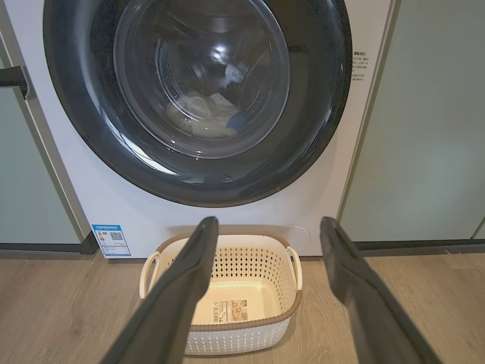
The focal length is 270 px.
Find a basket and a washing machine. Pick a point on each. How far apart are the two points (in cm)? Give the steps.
Basket: pixel (248, 304), depth ~ 63.2 cm
Washing machine: pixel (203, 93), depth ~ 49.6 cm
Difference across the image ~ 46.4 cm
Depth difference = 63.2 - 49.6 = 13.6 cm
Total distance = sqrt(difference across the image**2 + depth difference**2) = sqrt(46.4**2 + 13.6**2) = 48.4 cm
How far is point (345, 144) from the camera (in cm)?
54.4
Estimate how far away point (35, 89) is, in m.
0.442
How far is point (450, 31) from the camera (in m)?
0.436
